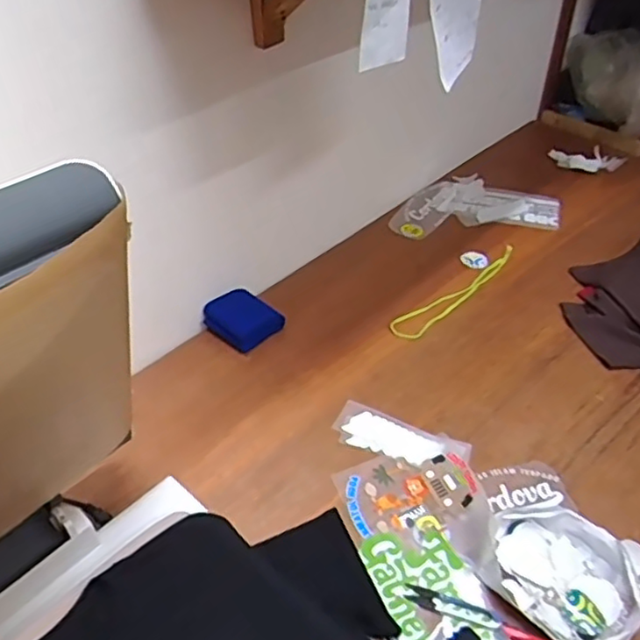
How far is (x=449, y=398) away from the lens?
42.04 inches

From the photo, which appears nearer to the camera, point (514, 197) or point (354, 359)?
point (354, 359)

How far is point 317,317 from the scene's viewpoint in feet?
3.992

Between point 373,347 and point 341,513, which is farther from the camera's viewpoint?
point 373,347

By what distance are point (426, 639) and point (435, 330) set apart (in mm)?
555

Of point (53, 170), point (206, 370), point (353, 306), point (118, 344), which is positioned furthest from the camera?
point (353, 306)

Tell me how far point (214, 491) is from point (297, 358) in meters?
0.287

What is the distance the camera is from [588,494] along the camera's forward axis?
0.925 m

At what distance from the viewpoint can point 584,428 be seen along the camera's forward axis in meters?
1.029

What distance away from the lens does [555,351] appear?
1.158m

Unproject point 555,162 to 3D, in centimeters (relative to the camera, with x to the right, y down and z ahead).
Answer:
(61.3, -41.0, 165.0)

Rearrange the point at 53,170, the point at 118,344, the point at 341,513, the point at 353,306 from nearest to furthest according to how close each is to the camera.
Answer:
1. the point at 53,170
2. the point at 118,344
3. the point at 341,513
4. the point at 353,306

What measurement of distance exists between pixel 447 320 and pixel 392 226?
0.314m

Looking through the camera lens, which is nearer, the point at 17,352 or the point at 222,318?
the point at 17,352

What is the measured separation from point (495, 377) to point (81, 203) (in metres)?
0.818

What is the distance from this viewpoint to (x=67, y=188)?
495 millimetres

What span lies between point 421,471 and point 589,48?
1.305 m

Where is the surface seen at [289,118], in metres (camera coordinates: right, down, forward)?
(-0.062, -0.414, 1.303)

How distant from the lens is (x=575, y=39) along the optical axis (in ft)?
5.531

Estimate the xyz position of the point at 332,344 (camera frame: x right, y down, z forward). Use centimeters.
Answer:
(2.3, 4.5, 114.7)

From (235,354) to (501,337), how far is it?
1.618ft

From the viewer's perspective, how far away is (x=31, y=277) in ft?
1.512

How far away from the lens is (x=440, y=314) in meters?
1.219
